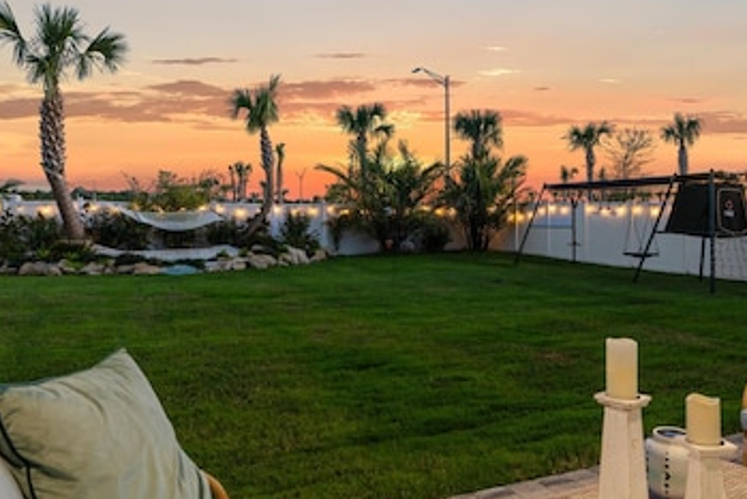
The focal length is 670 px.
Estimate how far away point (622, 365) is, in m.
1.528
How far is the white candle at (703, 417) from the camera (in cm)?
149.1
